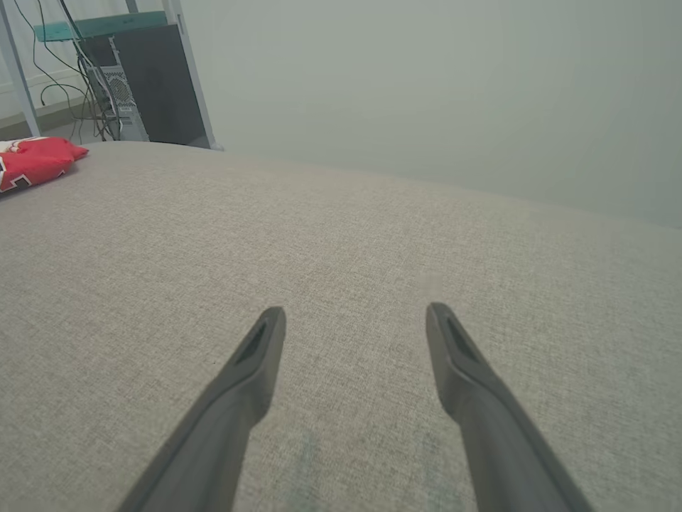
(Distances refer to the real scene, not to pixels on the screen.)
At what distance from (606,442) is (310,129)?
0.703 m

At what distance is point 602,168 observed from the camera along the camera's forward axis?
1.716ft

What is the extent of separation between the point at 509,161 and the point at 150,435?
0.611 m

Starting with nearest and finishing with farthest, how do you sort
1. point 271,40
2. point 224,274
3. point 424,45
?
point 224,274 → point 424,45 → point 271,40

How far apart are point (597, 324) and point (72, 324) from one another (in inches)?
11.38

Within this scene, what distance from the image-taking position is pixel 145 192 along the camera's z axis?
0.348 meters

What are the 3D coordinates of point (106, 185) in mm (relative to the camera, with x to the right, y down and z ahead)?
(-240, -72, 364)

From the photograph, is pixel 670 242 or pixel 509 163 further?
pixel 509 163

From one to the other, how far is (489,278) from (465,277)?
1.4 cm

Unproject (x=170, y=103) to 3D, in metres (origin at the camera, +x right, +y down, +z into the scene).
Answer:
(-0.583, -0.523, 1.213)

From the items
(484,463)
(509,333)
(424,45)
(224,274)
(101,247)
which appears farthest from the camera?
(424,45)

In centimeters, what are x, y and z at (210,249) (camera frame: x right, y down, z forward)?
(-9.2, -0.4, 25.2)

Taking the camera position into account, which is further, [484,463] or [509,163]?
[509,163]

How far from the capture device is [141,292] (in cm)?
21.8

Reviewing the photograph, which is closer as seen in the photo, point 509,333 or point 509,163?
point 509,333

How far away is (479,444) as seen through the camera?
2.69 inches

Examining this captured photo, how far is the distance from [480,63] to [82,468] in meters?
0.625

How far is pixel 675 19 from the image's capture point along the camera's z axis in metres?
0.399

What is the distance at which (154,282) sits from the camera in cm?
22.6

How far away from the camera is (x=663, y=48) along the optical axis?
419 millimetres

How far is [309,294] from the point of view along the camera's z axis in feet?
0.680

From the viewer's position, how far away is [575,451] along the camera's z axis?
13.1cm

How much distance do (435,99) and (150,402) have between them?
588mm
